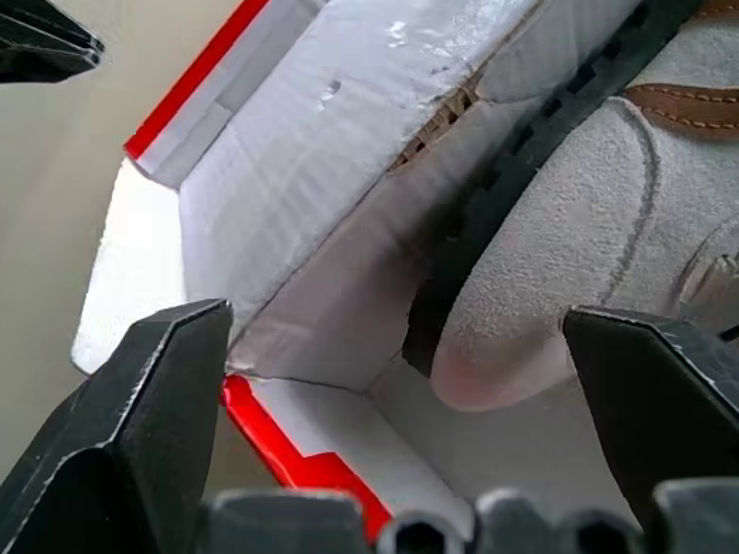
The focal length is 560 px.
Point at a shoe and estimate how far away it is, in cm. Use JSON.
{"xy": [660, 204], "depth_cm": 10.4}
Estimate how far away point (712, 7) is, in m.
0.11
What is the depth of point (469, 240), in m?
0.12
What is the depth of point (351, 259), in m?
0.12
